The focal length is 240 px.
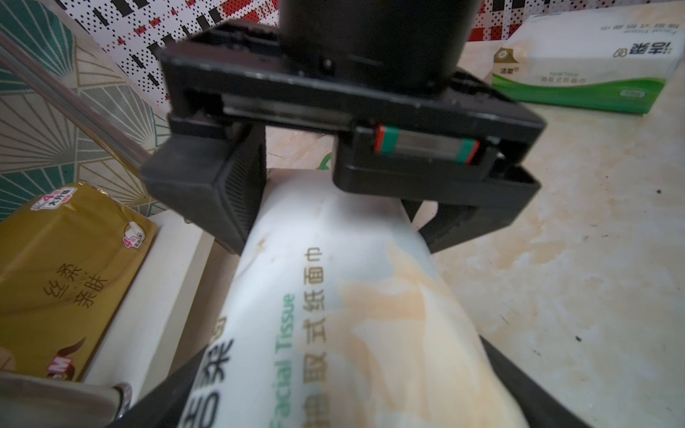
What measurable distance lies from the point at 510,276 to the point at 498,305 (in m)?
0.023

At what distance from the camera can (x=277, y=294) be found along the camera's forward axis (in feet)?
0.212

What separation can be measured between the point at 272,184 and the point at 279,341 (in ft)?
0.218

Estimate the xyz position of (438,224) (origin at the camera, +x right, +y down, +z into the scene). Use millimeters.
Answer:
(38, 5, 100)

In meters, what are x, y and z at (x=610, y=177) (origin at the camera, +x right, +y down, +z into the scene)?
(0.215, -0.026, 0.194)

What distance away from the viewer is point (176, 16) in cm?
47.3

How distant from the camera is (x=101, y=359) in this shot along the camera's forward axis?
0.173 meters

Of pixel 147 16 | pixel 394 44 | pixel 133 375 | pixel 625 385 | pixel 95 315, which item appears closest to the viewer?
pixel 394 44

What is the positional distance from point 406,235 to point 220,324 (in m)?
0.063

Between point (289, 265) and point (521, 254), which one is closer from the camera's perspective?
point (289, 265)

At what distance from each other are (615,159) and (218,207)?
0.979ft

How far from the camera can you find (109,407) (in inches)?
5.48

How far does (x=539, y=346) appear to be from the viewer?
147mm

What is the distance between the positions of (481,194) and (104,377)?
0.249 m

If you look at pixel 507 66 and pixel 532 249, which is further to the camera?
pixel 507 66

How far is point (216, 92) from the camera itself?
0.061m

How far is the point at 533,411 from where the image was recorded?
5.8cm

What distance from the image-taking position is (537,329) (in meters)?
0.152

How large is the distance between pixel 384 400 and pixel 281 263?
42 mm

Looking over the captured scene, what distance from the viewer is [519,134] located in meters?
0.064

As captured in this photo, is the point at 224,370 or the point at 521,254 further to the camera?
the point at 521,254

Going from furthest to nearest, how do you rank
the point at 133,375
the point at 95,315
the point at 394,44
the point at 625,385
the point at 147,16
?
the point at 147,16, the point at 95,315, the point at 133,375, the point at 625,385, the point at 394,44

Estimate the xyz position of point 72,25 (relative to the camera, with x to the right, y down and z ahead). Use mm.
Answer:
(-283, -180, 248)
